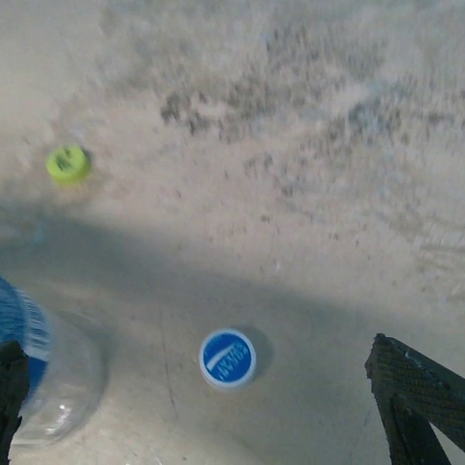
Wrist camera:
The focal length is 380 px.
Reading the picture downward from its upper edge, which comes last, the blue cap near (228, 359) or the light green cap near (67, 163)? -> the blue cap
Which side edge of the image does the light green cap near (67, 163) manage to be nearer to than the blue cap near (228, 359), left or right? -> left
